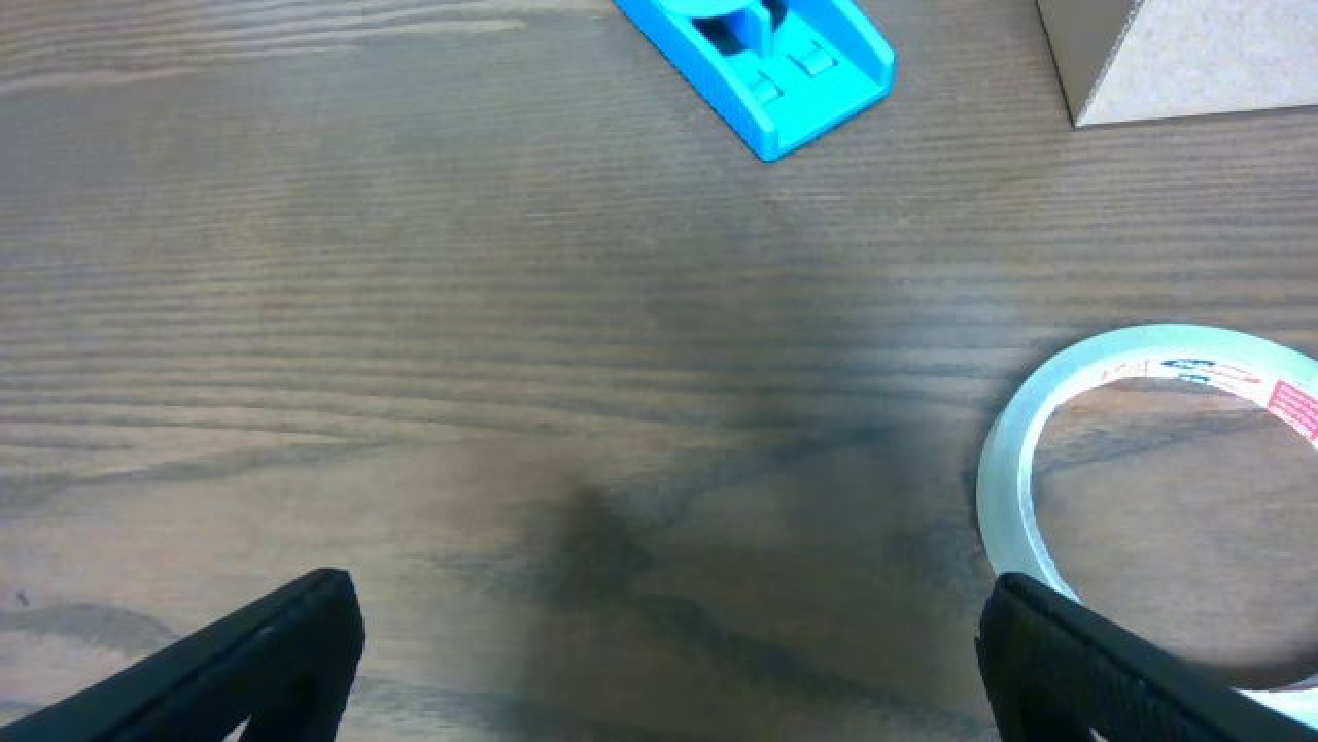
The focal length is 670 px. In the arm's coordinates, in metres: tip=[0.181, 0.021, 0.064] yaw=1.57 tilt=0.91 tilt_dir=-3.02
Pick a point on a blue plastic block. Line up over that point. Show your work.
Blue plastic block: at (789, 60)
Spot straight below the gripper: (708, 642)
Gap right in the image ≈ 0.033 m
Gap up in the image ≈ 0.183 m
Image right, in the arm's axes = (cos(yaw), sin(yaw)) = (cos(1.57), sin(1.57)) = (0.001, 1.000)
Image up, in the arm's axes = (-sin(yaw), cos(yaw)) = (-1.000, 0.001)
Move = gap right · image right + gap up · image up = 0.033 · (0.001, 1.000) + 0.183 · (-1.000, 0.001) = (-0.183, 0.033) m
Target = tip + move = (0.181, 0.021) + (-0.183, 0.033) = (-0.002, 0.054) m
Distance to move = √((-0.183)² + 0.033²) = 0.186 m
Lined up to begin with (within 0.02 m)? 0.186 ≥ 0.02, so no
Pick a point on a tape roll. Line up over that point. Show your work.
Tape roll: at (1224, 359)
Spot straight below the gripper: (708, 642)
Gap right in the image ≈ 0.130 m
Gap up in the image ≈ 0.062 m
Image right, in the arm's axes = (cos(yaw), sin(yaw)) = (cos(1.57), sin(1.57)) = (0.001, 1.000)
Image up, in the arm's axes = (-sin(yaw), cos(yaw)) = (-1.000, 0.001)
Move = gap right · image right + gap up · image up = 0.130 · (0.001, 1.000) + 0.062 · (-1.000, 0.001) = (-0.062, 0.130) m
Target = tip + move = (0.181, 0.021) + (-0.062, 0.130) = (0.119, 0.151) m
Distance to move = √((-0.062)² + 0.130²) = 0.144 m
Lined up to begin with (within 0.02 m)? 0.144 ≥ 0.02, so no
